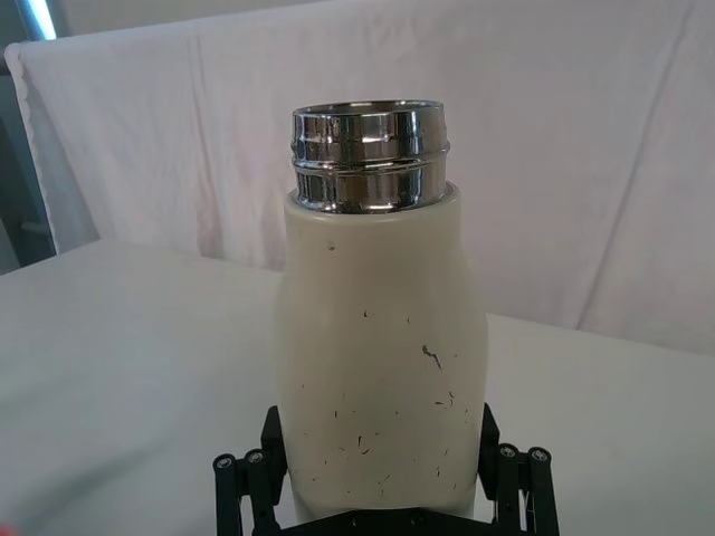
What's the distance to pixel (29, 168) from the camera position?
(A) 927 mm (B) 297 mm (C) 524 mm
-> A
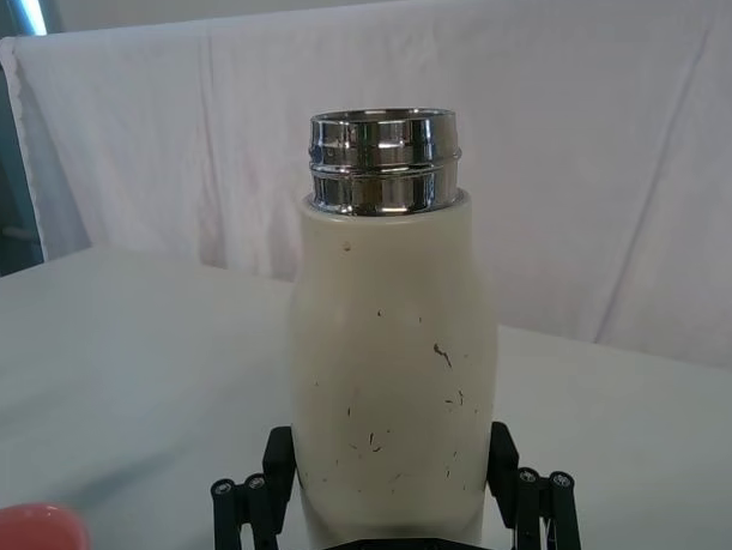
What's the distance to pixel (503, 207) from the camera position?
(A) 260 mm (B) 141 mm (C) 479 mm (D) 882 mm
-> C
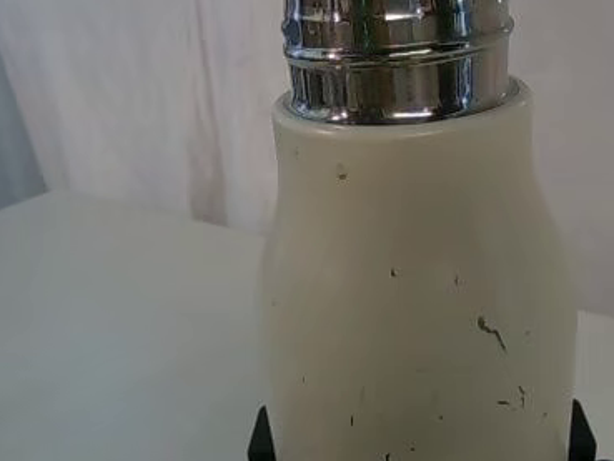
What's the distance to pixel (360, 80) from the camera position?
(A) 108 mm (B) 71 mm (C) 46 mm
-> A
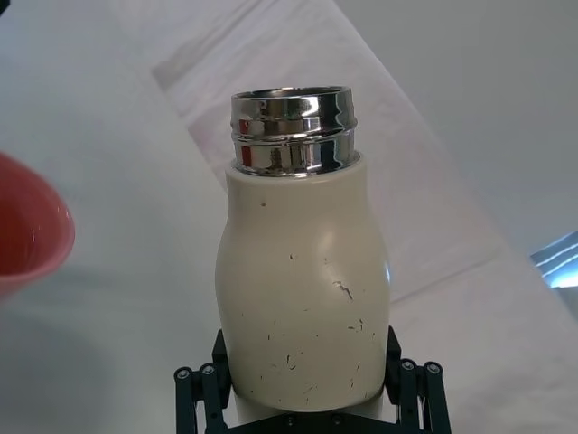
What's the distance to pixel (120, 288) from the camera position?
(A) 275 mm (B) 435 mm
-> A
